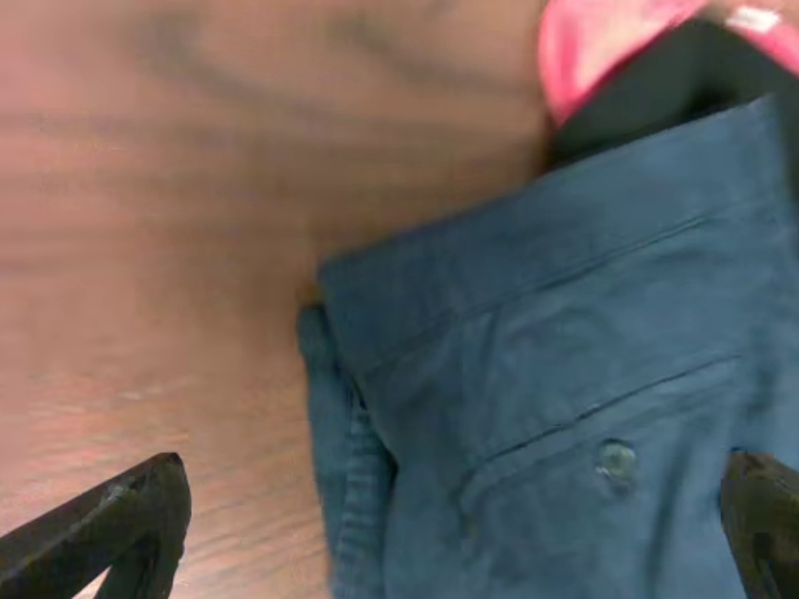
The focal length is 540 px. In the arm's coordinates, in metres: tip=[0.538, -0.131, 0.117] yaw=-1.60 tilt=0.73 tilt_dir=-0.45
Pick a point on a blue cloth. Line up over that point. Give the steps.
Blue cloth: at (590, 335)
Going straight down, the gripper lands at: (341, 456)
Gap right in the picture ≈ 0.097 m
Gap up in the picture ≈ 0.049 m
Picture right, in the arm's axes = (cos(yaw), sin(yaw)) = (cos(-1.60), sin(-1.60)) = (-0.029, -1.000)
Picture up, in the arm's axes = (-sin(yaw), cos(yaw)) = (1.000, -0.029)
Move = gap right × picture right + gap up × picture up = 0.097 × (-0.029, -1.000) + 0.049 × (1.000, -0.029) = (0.046, -0.098) m
New position = tip + move = (0.538, -0.131) + (0.046, -0.098) = (0.584, -0.229) m
Distance to move = √(0.046² + (-0.098)²) = 0.108 m
Lined up to begin with (within 0.02 m)? 0.108 ≥ 0.02, so no
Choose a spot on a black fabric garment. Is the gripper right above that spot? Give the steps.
Black fabric garment: at (699, 72)
Going straight down, the gripper lands at: (341, 456)
Gap right in the picture ≈ 0.134 m
Gap up in the picture ≈ 0.159 m
Picture right, in the arm's axes = (cos(yaw), sin(yaw)) = (cos(-1.60), sin(-1.60)) = (-0.029, -1.000)
Picture up, in the arm's axes = (-sin(yaw), cos(yaw)) = (1.000, -0.029)
Move = gap right × picture right + gap up × picture up = 0.134 × (-0.029, -1.000) + 0.159 × (1.000, -0.029) = (0.155, -0.139) m
New position = tip + move = (0.538, -0.131) + (0.155, -0.139) = (0.693, -0.270) m
Distance to move = √(0.155² + (-0.139)²) = 0.208 m
Lined up (within 0.02 m)? 0.208 ≥ 0.02, so no
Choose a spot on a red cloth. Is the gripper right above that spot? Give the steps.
Red cloth: at (593, 30)
Going straight down, the gripper lands at: (341, 456)
Gap right in the picture ≈ 0.093 m
Gap up in the picture ≈ 0.180 m
Picture right, in the arm's axes = (cos(yaw), sin(yaw)) = (cos(-1.60), sin(-1.60)) = (-0.029, -1.000)
Picture up, in the arm's axes = (-sin(yaw), cos(yaw)) = (1.000, -0.029)
Move = gap right × picture right + gap up × picture up = 0.093 × (-0.029, -1.000) + 0.180 × (1.000, -0.029) = (0.177, -0.098) m
New position = tip + move = (0.538, -0.131) + (0.177, -0.098) = (0.715, -0.229) m
Distance to move = √(0.177² + (-0.098)²) = 0.202 m
Lined up (within 0.02 m)? 0.202 ≥ 0.02, so no
